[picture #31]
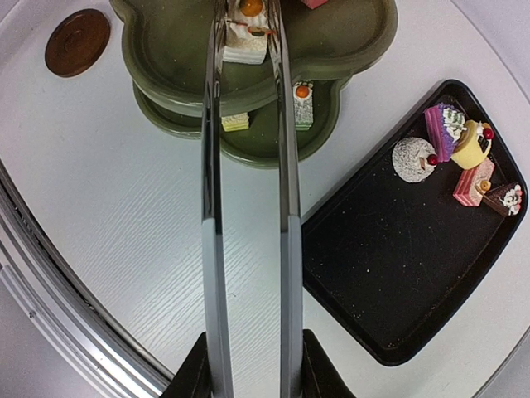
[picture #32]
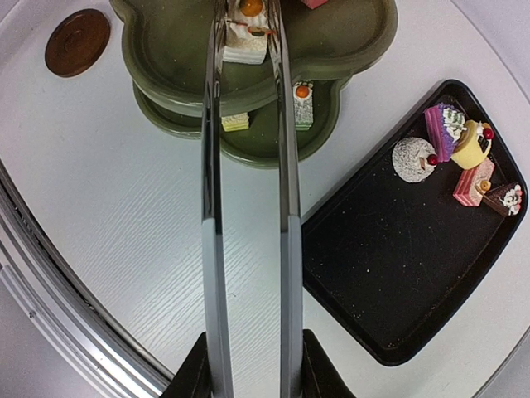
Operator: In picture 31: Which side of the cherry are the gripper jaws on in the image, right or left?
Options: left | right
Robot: left
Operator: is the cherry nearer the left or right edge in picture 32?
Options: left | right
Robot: right
